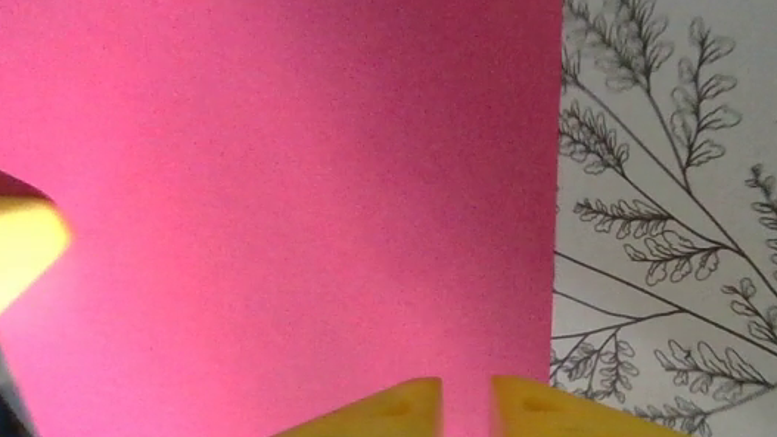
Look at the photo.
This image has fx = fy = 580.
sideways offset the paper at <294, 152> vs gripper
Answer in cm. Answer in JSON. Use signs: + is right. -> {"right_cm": -4.2}
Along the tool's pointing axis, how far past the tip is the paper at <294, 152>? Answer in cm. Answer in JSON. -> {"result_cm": 6.5}
